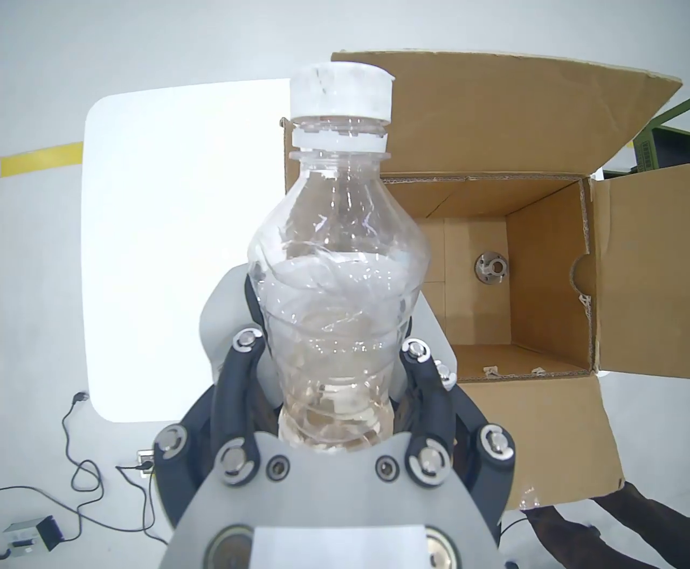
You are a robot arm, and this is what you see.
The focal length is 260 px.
- Starting from the cardboard box located at x=497, y=145, which way in the image do you go to reach the round metal fitting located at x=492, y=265: up or down?
= down
- At a 70 millimetres opening, is the round metal fitting narrow enough for the gripper fingers? (yes/no)
= yes
- Right or left? Which way must the cardboard box located at x=497, y=145 be moved for it to appear horizontally centred in the photo?
= left
